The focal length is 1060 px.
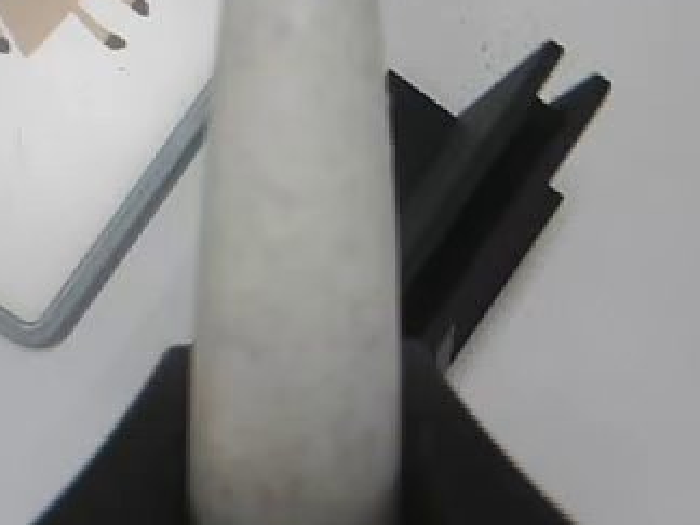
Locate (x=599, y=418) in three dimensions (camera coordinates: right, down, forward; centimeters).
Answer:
(8.8, 5.5, 38.2)

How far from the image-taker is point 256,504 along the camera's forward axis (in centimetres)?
8.6

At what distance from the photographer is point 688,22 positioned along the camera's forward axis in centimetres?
39.0

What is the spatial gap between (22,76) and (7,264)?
65 millimetres

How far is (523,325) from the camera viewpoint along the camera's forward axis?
38.0cm

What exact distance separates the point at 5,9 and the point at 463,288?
0.664 ft

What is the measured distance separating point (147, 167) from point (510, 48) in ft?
0.449

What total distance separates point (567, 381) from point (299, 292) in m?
0.307

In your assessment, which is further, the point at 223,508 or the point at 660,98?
the point at 660,98

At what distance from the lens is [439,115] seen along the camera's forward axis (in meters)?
0.371

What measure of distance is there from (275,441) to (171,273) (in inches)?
11.29

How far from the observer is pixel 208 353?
0.294 feet

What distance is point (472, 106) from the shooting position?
34.5 cm

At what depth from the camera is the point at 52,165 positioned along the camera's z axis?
0.358 metres

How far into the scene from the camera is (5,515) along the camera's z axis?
0.358m

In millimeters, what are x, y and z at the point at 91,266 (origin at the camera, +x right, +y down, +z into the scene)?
(-88, 1, 359)

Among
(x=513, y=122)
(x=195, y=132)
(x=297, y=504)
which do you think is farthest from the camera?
(x=195, y=132)

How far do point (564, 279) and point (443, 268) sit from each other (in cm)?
13.9

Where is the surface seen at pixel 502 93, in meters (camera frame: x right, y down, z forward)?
(0.041, -0.045, 0.285)

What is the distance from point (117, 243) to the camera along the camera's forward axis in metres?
0.361

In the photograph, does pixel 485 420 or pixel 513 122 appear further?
pixel 485 420

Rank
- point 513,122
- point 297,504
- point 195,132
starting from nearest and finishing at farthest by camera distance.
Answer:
point 297,504 → point 513,122 → point 195,132

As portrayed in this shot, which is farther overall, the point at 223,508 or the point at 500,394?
the point at 500,394
